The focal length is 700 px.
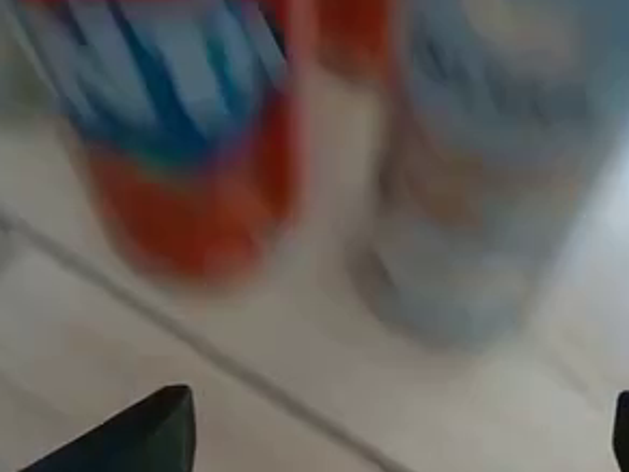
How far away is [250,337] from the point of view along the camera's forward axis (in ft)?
0.675

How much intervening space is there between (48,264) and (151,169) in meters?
0.254

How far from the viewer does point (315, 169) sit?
243 millimetres

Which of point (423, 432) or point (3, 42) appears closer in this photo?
point (423, 432)

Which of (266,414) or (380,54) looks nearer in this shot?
(380,54)

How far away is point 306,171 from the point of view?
0.242 meters

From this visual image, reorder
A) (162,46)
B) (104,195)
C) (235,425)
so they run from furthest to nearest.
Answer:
(235,425), (104,195), (162,46)

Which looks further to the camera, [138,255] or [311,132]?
[311,132]

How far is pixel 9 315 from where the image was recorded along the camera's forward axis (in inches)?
14.67

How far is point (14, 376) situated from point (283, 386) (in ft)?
0.696

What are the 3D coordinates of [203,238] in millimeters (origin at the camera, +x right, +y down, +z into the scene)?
(-29, 1, 185)

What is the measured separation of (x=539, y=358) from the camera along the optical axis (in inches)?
8.02

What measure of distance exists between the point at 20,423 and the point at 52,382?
2.4cm

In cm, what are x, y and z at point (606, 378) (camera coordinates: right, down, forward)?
(8.7, 4.2, 20.1)

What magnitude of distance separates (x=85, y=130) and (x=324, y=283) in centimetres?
8.7

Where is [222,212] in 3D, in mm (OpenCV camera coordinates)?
(-23, -6, 180)

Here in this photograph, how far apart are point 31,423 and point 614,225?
0.279 metres

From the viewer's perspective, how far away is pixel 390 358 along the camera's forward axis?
20.3 cm

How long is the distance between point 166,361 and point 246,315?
0.544 feet

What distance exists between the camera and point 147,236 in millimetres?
190

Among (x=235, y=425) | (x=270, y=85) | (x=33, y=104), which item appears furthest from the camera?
(x=235, y=425)

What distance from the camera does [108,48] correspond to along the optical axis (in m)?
0.133

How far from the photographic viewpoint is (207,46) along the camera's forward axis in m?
0.135
